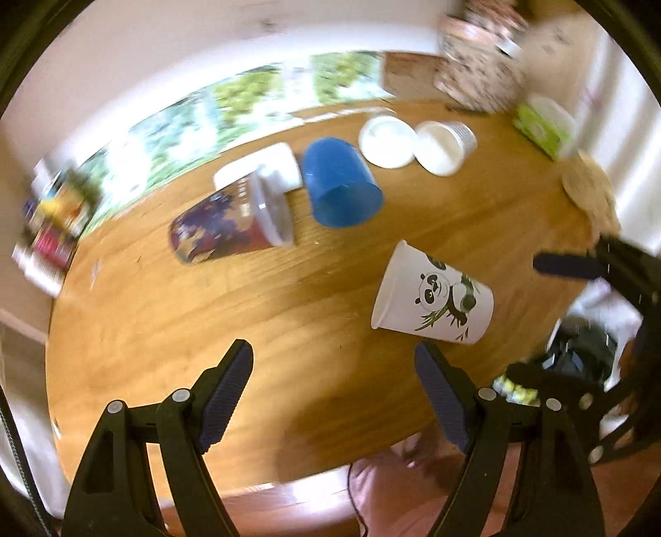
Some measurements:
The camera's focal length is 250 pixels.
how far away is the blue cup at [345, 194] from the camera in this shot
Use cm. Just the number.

22.7

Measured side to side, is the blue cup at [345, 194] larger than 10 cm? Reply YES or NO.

NO

